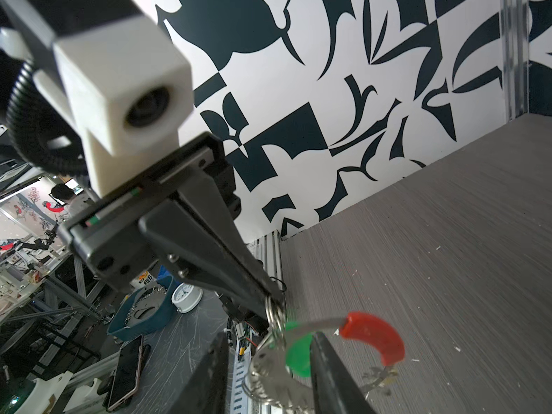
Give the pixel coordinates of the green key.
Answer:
[299, 354]

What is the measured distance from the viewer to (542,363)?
289mm

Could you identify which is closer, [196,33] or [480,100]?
[196,33]

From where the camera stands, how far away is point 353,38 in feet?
1.856

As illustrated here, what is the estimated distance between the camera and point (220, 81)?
58.5 cm

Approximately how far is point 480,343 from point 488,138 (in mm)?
508

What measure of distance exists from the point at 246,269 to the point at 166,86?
3.35 inches

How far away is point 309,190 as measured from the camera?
744 millimetres

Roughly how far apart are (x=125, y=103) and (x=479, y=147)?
0.774 meters

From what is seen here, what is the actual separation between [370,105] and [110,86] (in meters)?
0.686

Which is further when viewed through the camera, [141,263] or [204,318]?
[204,318]

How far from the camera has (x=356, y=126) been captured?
26.05 inches

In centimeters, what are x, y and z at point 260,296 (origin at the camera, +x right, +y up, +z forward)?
(-0.8, -4.4, 12.2)

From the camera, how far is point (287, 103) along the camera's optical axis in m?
0.621

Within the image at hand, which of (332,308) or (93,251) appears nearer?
(93,251)

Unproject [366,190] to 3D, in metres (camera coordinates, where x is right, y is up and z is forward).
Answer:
(0.285, 0.050, 0.752)

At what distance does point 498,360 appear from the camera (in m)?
0.309

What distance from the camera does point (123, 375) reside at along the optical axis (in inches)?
23.74
